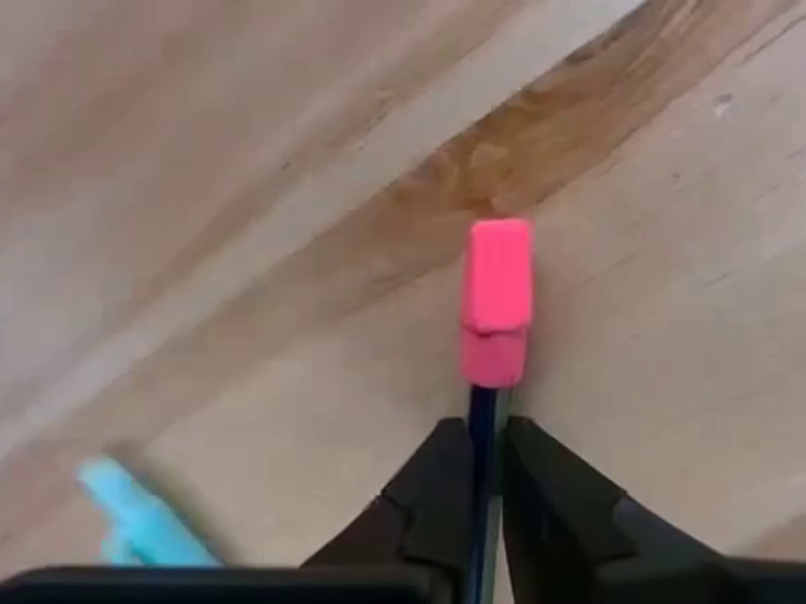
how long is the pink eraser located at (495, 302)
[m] It's about 0.026 meters long.
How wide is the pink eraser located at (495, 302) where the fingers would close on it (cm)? Close to 1.0 centimeters.
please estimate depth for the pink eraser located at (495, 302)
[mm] Close to 91 millimeters.
